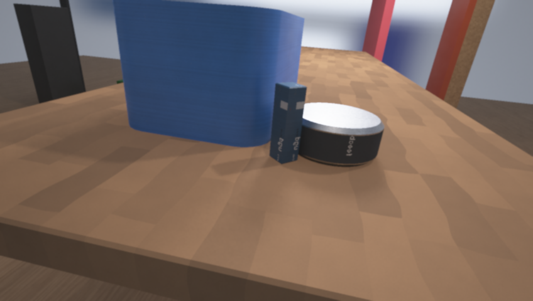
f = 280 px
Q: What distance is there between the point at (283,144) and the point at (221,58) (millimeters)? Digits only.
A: 88
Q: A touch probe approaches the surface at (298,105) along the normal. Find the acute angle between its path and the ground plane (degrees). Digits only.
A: 0
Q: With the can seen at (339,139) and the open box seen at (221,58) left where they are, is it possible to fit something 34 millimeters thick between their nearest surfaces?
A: no
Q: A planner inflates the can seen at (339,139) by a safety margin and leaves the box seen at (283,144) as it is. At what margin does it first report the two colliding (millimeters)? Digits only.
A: 5
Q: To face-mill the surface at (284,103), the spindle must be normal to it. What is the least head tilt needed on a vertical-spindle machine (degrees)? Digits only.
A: 90
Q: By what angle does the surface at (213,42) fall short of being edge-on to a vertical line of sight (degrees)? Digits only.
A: 0
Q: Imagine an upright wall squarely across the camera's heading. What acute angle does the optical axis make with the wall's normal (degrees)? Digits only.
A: 24
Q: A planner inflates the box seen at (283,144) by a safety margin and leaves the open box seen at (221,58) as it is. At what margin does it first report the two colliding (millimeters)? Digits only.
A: 23
